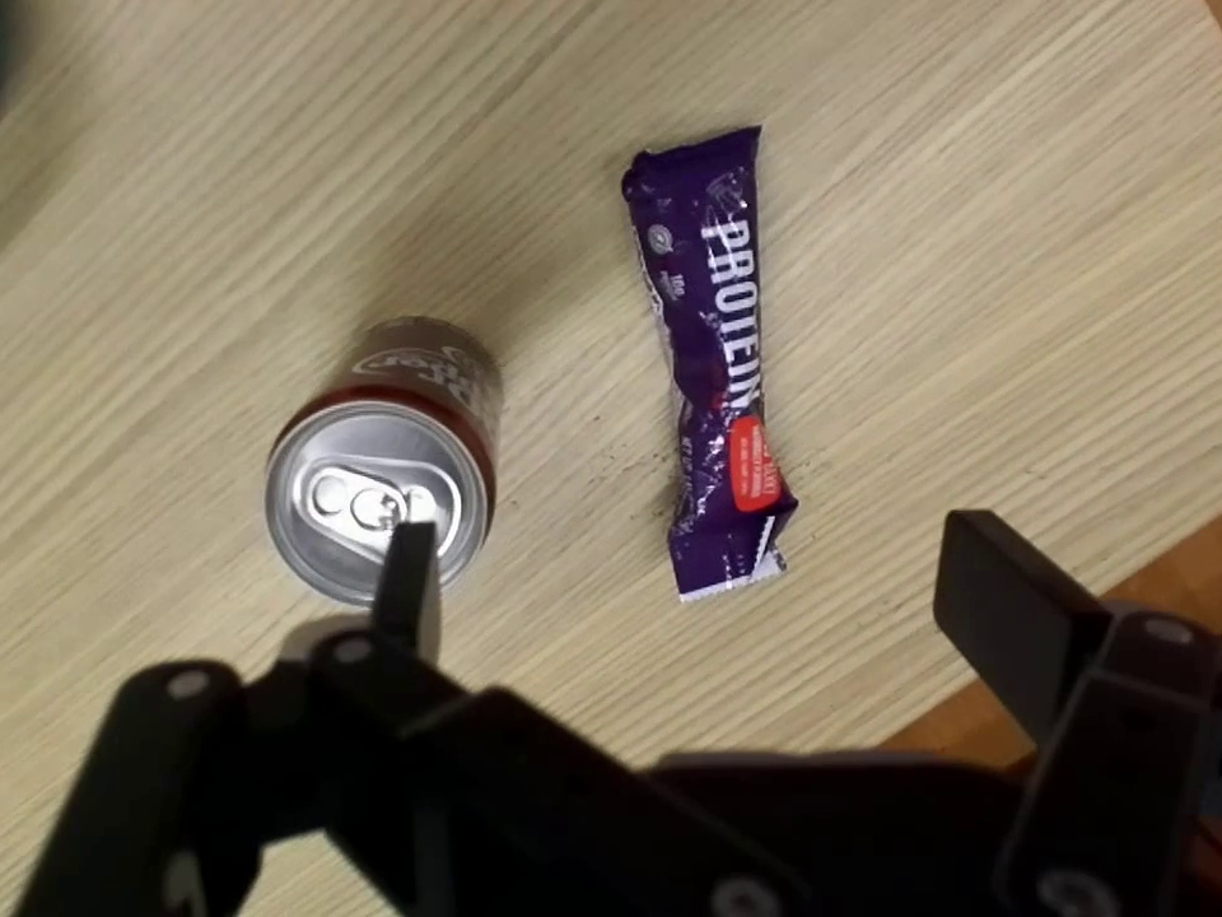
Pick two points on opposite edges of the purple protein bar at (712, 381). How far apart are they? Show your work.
Actual size ≈ 14.5 cm
Endpoints: (689, 142), (733, 587)
Size in pixels = √((733 - 689)² + (587 - 142)²) = 447 px
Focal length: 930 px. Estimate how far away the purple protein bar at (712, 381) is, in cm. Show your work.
Depth = focal length · actual size / size in pixels = 930 · 14.5 / 447 = 30.2 cm
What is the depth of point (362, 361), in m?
0.248
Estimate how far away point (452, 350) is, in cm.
27.7
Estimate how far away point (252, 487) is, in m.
0.331
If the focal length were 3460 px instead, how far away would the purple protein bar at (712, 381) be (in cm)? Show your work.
Depth = focal length · actual size / size in pixels = 3460 · 14.5 / 447 = 112.2 cm
